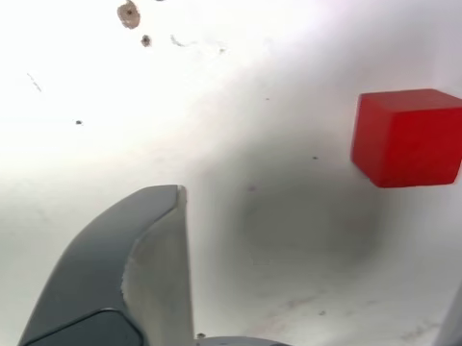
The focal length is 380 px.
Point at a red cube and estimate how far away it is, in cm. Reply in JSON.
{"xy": [412, 135], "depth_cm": 17.9}
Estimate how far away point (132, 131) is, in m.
0.22
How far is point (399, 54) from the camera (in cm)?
19.7
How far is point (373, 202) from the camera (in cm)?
24.2
